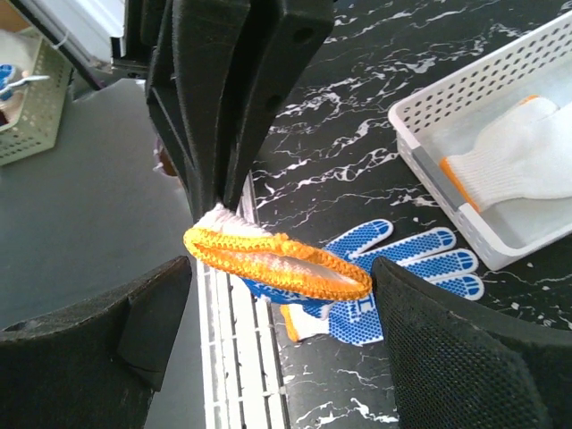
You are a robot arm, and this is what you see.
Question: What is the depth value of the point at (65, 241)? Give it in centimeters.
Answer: That's 56.3 cm.

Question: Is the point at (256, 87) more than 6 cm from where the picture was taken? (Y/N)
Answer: Y.

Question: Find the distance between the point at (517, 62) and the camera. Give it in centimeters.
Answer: 41.9 cm.

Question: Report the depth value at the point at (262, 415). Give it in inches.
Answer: Around 14.9 in.

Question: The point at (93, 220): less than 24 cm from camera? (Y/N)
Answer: N.

